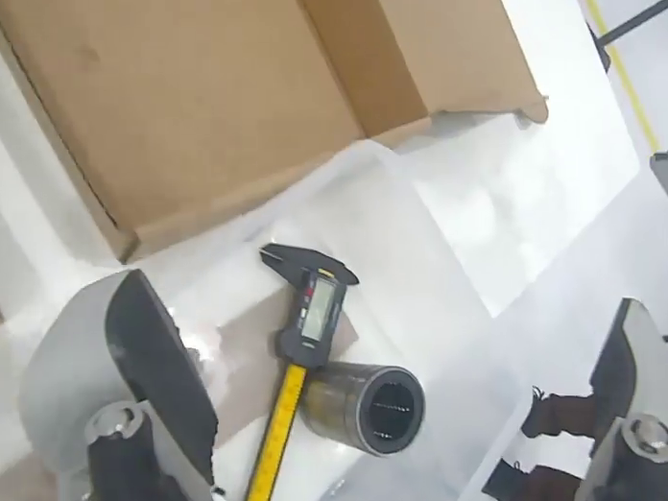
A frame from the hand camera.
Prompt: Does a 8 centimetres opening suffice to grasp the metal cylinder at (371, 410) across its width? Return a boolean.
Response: True

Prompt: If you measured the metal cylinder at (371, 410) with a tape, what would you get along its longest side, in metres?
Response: 0.074

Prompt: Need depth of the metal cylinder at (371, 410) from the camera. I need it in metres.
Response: 0.265

